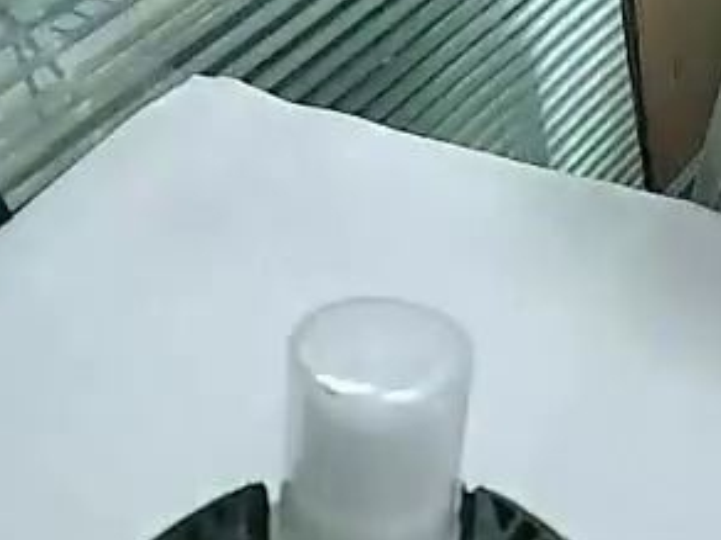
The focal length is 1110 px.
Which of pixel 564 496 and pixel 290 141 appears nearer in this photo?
pixel 564 496

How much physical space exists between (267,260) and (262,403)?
0.106 metres

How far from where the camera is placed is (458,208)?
0.604m

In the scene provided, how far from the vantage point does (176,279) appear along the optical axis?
60.1 cm

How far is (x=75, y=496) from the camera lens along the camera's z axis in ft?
1.622

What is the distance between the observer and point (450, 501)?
124 millimetres

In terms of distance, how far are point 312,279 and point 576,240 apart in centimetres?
13.8

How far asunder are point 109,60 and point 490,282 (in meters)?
0.405

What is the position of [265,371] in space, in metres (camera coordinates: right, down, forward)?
(-0.046, 0.049, 0.533)

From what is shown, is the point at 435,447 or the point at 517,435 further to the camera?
the point at 517,435

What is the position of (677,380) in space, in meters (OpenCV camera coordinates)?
(0.140, 0.049, 0.486)

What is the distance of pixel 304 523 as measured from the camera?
0.398 ft

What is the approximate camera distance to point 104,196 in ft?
2.213

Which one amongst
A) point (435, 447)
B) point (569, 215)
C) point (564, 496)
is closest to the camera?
point (435, 447)

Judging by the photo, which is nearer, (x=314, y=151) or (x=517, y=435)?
(x=517, y=435)

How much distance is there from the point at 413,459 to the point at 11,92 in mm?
719

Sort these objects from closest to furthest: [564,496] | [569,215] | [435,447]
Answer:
[435,447]
[564,496]
[569,215]

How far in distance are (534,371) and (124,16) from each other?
47.6 centimetres

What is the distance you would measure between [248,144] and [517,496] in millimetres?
319

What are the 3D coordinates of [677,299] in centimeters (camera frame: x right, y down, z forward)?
(15.1, 1.4, 52.6)

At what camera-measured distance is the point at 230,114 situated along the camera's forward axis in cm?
71.6

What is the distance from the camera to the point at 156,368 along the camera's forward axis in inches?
21.65

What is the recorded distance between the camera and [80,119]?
0.827 metres
